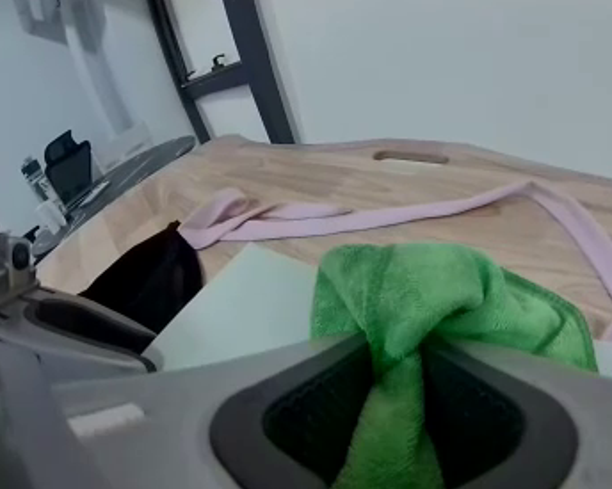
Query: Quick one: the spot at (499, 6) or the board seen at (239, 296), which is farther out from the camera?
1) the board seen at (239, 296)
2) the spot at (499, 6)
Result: 2
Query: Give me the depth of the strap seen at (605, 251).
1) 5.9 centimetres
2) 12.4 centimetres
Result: 2
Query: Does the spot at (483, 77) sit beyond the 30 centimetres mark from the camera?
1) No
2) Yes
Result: 2
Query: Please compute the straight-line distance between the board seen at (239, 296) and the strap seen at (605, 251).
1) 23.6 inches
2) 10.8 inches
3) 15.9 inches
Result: 2
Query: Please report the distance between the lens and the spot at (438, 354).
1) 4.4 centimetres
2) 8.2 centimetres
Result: 2
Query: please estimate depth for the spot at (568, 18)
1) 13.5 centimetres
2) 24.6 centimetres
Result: 2
